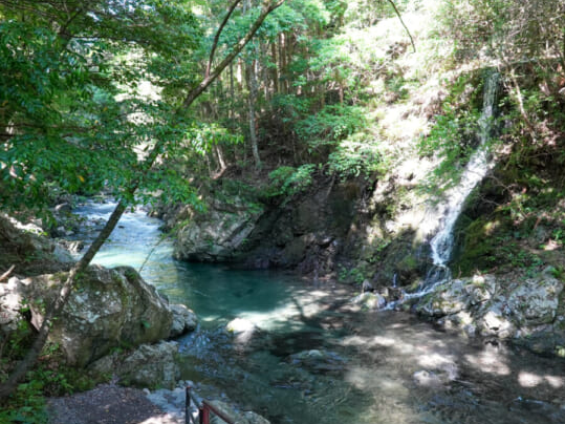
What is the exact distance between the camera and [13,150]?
3.64 meters

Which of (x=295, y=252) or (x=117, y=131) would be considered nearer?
(x=117, y=131)

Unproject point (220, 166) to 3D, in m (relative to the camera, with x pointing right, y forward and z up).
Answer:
(-3.54, 23.37, 2.60)

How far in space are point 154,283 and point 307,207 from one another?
7053mm

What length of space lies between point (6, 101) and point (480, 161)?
12.6 metres

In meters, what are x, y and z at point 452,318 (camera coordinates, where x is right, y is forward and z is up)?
(4.27, 10.41, -2.68)

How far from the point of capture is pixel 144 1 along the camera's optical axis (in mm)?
6554

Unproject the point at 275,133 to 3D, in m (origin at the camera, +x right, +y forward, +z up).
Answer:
(-0.40, 21.68, 4.13)

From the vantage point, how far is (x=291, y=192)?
57.1 ft

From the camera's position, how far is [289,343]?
993 cm

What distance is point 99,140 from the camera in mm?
4976

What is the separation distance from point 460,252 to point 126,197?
35.0ft

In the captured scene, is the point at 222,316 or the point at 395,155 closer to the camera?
the point at 222,316

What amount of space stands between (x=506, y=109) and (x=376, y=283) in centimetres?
683

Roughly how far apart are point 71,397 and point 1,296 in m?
2.18

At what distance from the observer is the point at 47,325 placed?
19.9ft

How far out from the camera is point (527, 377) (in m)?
7.66

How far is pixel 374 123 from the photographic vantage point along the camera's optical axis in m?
15.9

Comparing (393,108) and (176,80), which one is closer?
(176,80)

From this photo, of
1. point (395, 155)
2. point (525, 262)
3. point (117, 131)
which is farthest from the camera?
point (395, 155)

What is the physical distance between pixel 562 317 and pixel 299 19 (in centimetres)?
1194

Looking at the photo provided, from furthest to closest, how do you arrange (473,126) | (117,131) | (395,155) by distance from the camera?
1. (395,155)
2. (473,126)
3. (117,131)

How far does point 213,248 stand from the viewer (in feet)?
58.4
